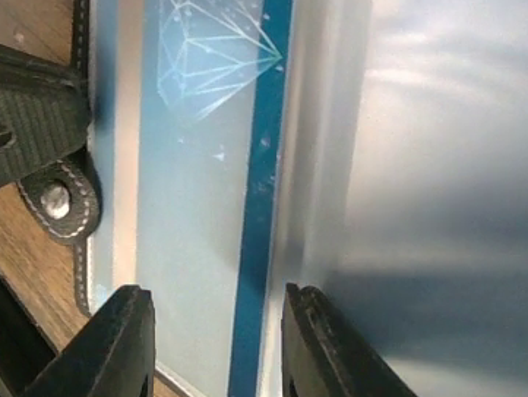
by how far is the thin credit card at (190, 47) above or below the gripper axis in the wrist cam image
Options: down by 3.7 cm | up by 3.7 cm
up by 3.7 cm
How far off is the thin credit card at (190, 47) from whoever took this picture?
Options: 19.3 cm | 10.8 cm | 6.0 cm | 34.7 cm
10.8 cm
